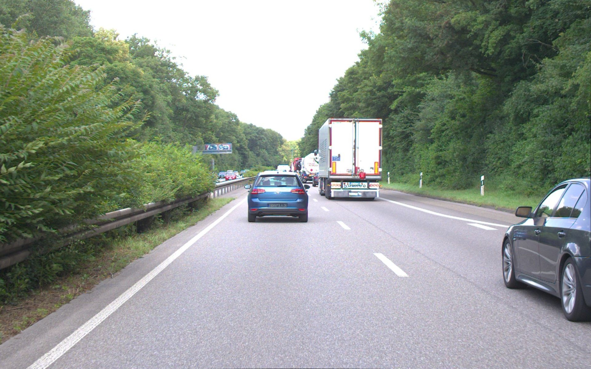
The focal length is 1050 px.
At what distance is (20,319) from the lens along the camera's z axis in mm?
10431

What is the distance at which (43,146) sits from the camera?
10.2 metres

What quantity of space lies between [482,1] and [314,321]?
2059 inches

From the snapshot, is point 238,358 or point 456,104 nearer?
point 238,358

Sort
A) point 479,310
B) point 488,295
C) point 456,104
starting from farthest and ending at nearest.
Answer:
point 456,104 → point 488,295 → point 479,310

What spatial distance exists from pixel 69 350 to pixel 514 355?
371 centimetres

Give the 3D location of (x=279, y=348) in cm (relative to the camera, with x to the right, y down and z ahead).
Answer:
(-12, 141, 897)

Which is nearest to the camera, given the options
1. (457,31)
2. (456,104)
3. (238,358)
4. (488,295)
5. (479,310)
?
(238,358)

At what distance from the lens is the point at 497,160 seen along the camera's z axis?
57366 mm

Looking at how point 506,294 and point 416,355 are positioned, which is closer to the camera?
point 416,355

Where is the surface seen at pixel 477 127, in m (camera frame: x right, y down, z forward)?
(11.45, -3.29, 65.48)

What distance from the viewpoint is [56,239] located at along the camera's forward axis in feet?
41.3

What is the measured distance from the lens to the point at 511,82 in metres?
57.0

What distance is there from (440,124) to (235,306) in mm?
65672

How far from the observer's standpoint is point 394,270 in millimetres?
15790

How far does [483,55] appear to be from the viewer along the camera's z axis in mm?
56634

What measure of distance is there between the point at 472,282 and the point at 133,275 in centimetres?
475

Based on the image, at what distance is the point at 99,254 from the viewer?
54.9 feet

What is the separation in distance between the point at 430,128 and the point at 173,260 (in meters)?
61.3

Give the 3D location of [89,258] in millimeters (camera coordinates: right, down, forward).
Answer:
(-2791, 1052, 14445)

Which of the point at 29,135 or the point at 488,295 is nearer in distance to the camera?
the point at 29,135

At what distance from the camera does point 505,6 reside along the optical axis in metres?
54.0

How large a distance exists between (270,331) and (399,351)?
1.54 m
